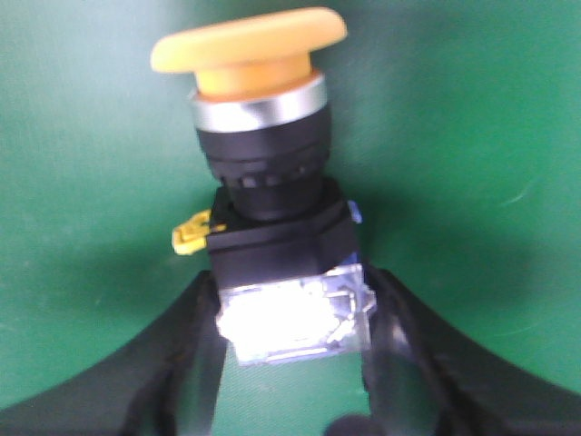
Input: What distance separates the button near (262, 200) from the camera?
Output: 9.8 cm.
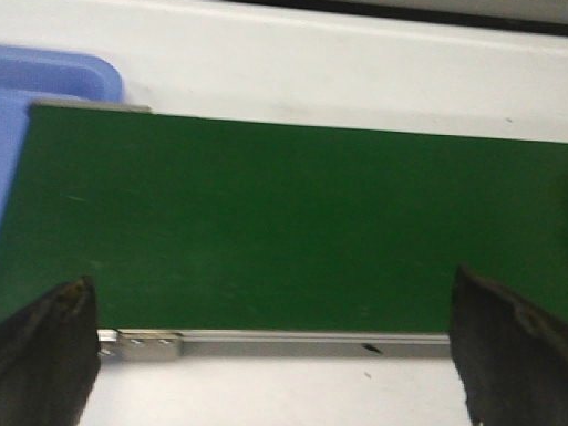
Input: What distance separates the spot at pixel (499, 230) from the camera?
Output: 36.4 cm.
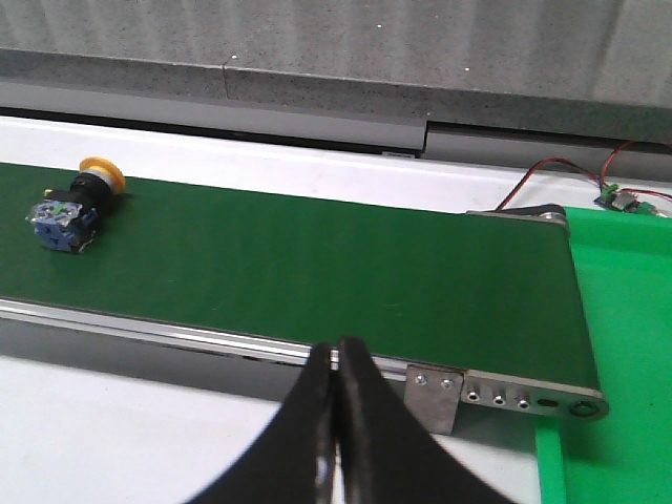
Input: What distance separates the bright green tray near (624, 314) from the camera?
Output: 41.8 cm.
